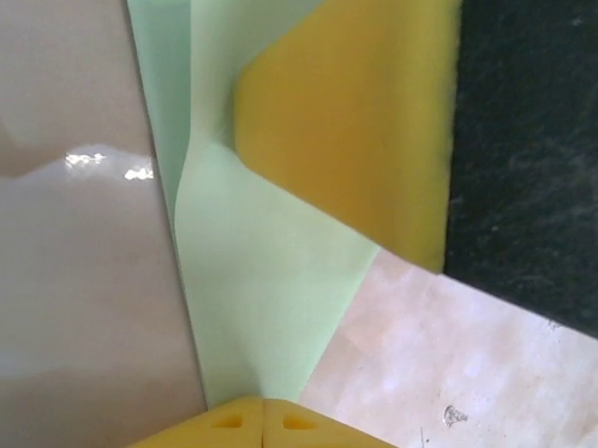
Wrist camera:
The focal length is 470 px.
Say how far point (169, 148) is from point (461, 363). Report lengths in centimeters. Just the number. 10.0
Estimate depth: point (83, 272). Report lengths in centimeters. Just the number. 6.9
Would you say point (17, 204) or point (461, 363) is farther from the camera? point (461, 363)
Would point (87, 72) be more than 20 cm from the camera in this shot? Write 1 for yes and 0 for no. 0
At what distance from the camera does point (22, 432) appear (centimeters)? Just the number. 6.6
